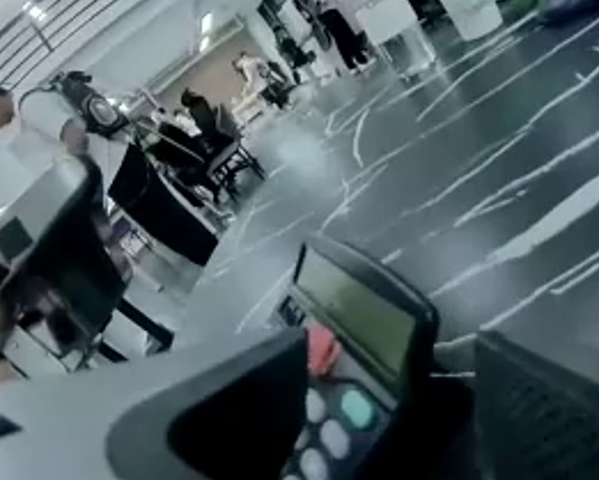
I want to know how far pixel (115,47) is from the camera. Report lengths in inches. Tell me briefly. 158.8 in.
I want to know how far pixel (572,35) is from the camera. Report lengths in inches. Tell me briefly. 9.1 in.
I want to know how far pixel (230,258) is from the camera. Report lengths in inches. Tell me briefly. 16.2 in.
